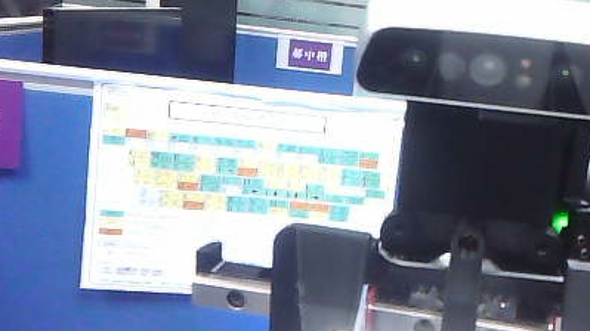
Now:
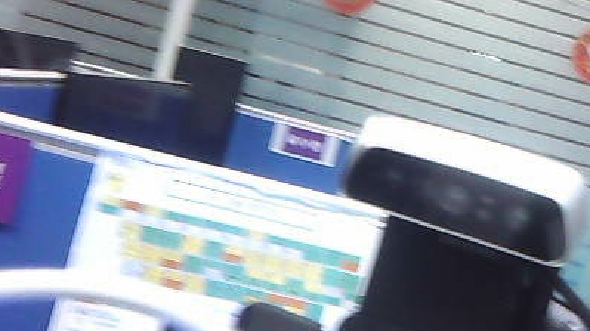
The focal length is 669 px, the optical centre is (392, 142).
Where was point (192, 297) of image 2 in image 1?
[216, 214]
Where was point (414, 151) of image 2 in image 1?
moved
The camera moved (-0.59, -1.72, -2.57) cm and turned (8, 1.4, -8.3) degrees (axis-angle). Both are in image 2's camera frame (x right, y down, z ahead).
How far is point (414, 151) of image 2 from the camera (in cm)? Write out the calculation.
Same point in image 1: it moved, so can't triangulate
Depth ≈ 20.2 cm
